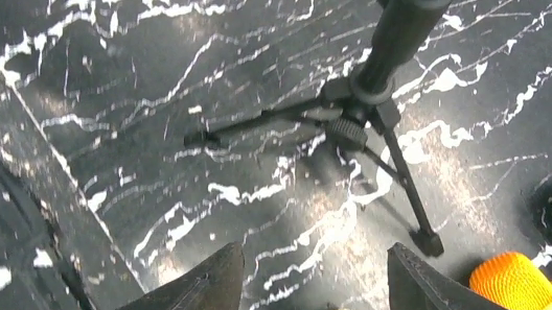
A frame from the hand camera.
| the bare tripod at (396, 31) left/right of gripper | right |
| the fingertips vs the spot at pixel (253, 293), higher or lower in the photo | higher |
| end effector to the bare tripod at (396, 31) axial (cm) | 6.3 |
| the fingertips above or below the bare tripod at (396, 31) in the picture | below |
